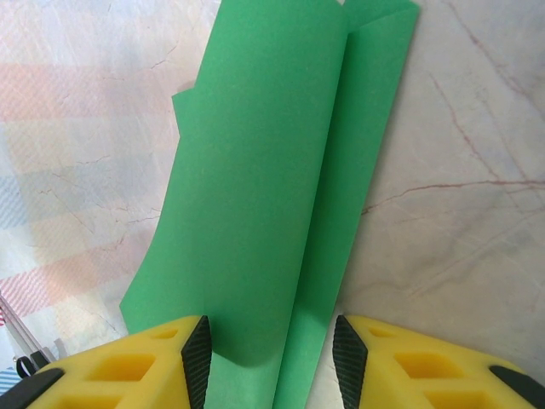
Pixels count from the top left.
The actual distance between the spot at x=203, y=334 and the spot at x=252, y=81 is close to 6.2 cm.
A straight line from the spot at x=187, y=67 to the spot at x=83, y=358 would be 8.5 cm long.
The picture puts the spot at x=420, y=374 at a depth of 7.1 cm.
